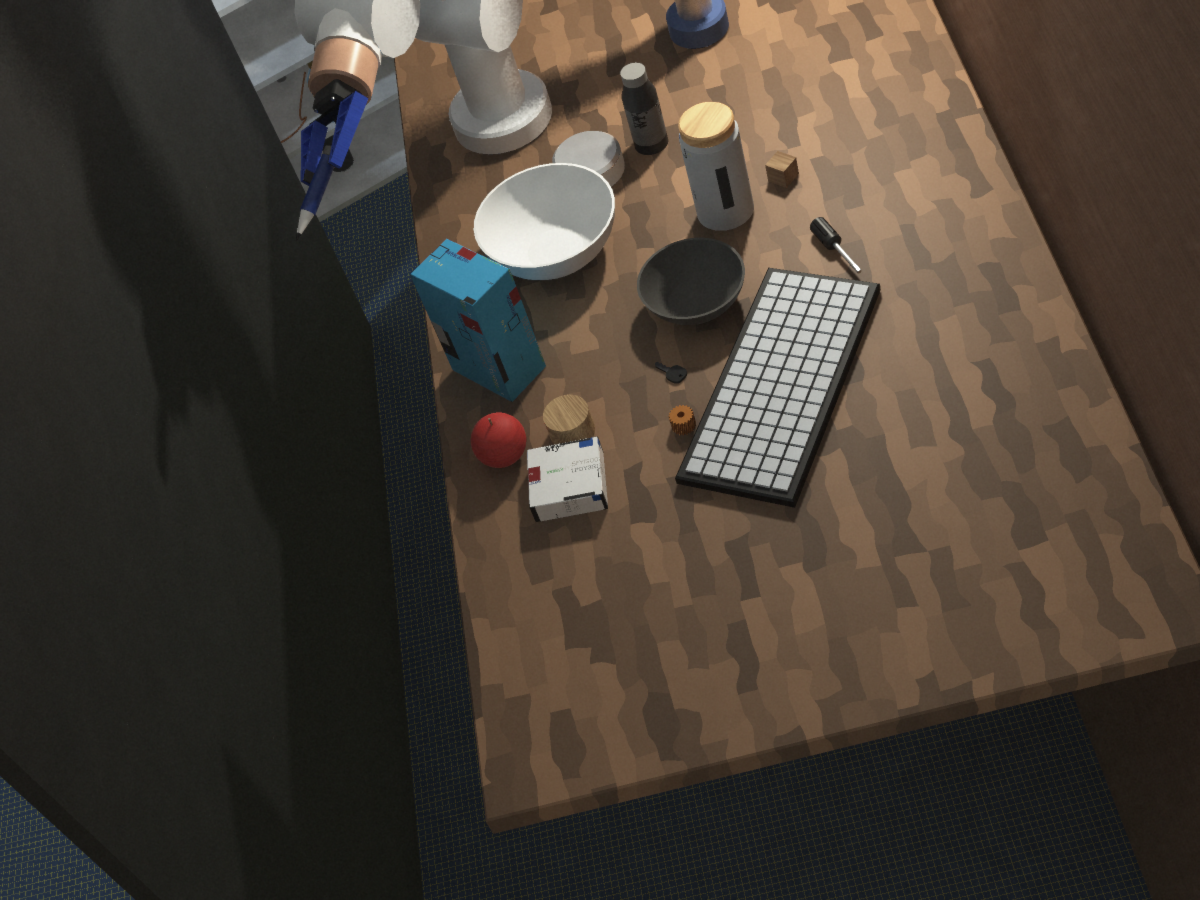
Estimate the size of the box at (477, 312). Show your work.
True size ≈ 19.0 cm
Endpoints: (445, 240), (515, 398)
Apparent size = √((515 - 445)² + (398 - 240)²) = 173 px
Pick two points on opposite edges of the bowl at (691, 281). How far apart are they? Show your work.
True size ≈ 11.9 cm
Endpoints: (637, 281), (743, 281)
Apparent size = 743 - 637 = 106 px
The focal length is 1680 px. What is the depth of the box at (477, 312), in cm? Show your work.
Distance from the camera = focal length · true size / apparent size = 1680 · 19.0 / 173 = 184.5 cm
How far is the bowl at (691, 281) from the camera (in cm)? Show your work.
Distance from the camera = focal length · true size / apparent size = 1680 · 11.9 / 106 = 188.6 cm
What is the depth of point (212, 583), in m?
1.943
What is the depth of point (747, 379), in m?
1.792
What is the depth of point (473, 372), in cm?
187.9
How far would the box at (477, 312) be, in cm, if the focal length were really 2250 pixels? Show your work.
Distance from the camera = focal length · true size / apparent size = 2250 · 19.0 / 173 = 247.1 cm
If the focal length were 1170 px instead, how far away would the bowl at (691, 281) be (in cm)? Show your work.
Distance from the camera = focal length · true size / apparent size = 1170 · 11.9 / 106 = 131.3 cm
